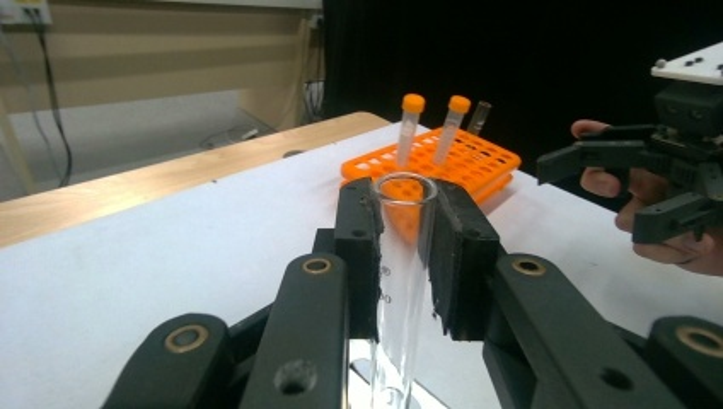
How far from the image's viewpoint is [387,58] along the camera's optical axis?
144.7 cm

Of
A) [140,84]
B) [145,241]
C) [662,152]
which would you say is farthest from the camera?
[140,84]

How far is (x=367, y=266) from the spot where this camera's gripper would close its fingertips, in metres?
0.034

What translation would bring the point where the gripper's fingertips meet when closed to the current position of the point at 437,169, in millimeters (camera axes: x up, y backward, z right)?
(43, -324, 80)

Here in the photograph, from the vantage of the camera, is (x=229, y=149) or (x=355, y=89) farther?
(x=355, y=89)

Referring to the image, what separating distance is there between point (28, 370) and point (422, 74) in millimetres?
1322

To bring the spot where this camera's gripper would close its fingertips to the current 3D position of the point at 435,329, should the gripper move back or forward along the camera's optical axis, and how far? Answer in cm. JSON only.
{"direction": "forward", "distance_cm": 19.2}

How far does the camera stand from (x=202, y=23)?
1427mm

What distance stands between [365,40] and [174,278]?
1358 mm

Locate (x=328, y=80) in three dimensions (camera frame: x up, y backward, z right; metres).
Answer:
(0.516, -1.544, -0.136)

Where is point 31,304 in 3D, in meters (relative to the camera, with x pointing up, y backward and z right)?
(-0.071, -0.262, -0.235)

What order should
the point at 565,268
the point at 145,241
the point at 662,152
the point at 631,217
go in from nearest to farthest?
the point at 662,152, the point at 631,217, the point at 145,241, the point at 565,268

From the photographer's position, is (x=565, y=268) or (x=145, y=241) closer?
(x=145, y=241)

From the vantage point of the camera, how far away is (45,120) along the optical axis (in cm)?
123.8

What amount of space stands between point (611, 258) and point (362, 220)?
0.449 metres

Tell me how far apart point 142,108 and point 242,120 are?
547mm

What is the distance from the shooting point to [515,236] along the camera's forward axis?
0.434 m

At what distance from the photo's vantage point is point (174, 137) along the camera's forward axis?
1868 mm

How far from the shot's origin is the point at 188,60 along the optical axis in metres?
1.470

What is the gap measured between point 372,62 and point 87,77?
3.349 ft

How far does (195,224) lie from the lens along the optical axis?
361mm

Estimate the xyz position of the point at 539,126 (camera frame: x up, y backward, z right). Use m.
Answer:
(0.225, -1.071, 0.519)

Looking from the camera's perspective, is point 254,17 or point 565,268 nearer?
point 565,268

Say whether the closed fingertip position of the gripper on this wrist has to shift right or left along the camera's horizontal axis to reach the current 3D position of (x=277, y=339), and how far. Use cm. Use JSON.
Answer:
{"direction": "left", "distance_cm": 2.2}

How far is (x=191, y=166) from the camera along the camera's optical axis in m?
0.481

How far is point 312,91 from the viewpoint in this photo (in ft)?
6.260
